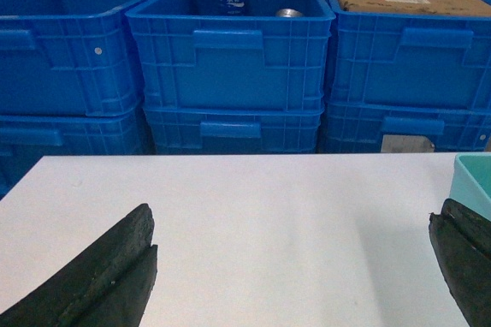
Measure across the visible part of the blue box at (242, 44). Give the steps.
Actual size ~ 29.1 cm
Opposite edges: (138, 44), (326, 44)
Size in pixels = 326 - 138 = 188 px
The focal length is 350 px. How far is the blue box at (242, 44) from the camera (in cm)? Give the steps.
Depth = focal length * actual size / size in pixels = 350 * 29.1 / 188 = 54.2 cm
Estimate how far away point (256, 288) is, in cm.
36.2
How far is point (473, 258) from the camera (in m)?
0.09
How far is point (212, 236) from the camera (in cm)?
42.4
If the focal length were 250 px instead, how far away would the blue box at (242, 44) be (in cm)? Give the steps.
Depth = focal length * actual size / size in pixels = 250 * 29.1 / 188 = 38.7 cm
